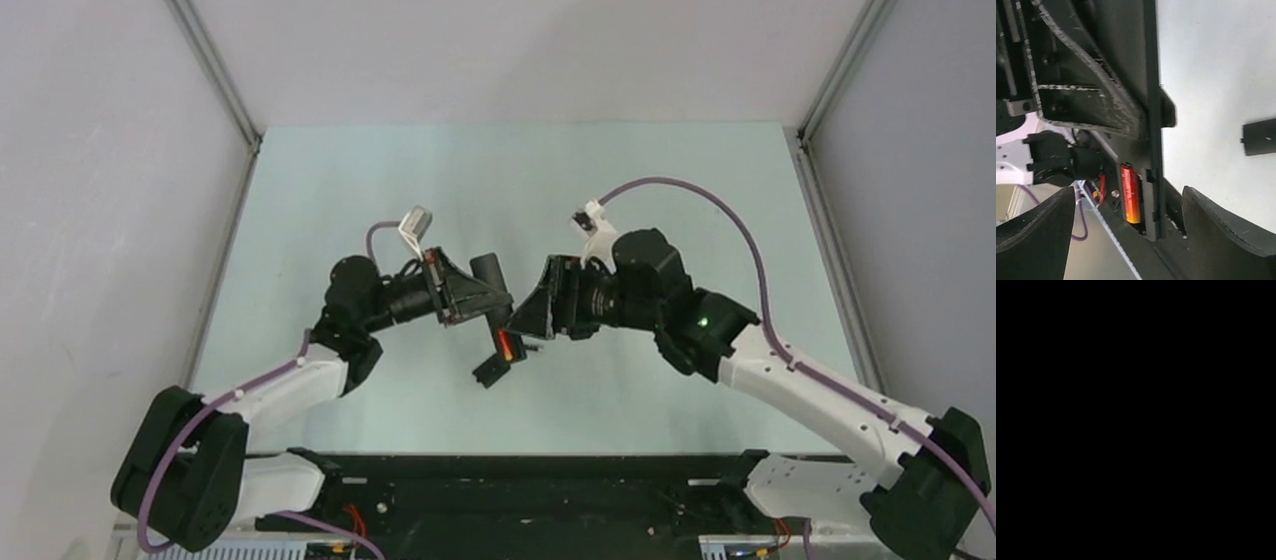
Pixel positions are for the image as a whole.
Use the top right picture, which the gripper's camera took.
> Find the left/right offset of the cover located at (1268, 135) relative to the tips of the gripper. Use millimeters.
155 millimeters to the right, more or less.
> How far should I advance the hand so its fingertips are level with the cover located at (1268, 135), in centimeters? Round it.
Still 13 centimeters.
